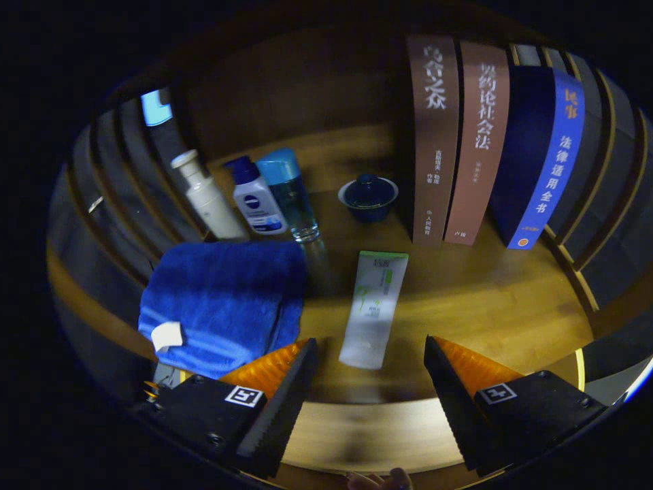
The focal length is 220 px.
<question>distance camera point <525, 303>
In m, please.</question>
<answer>0.154 m from the camera.</answer>
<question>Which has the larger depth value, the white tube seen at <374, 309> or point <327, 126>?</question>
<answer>The more distant is point <327, 126>.</answer>
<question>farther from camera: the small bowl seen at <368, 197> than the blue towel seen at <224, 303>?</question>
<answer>Yes.</answer>
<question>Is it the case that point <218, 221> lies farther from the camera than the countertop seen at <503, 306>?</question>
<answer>Yes.</answer>
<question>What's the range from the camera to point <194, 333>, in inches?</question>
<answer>6.5 in.</answer>
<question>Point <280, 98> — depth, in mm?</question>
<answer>Point <280, 98> sits about 253 mm away.</answer>
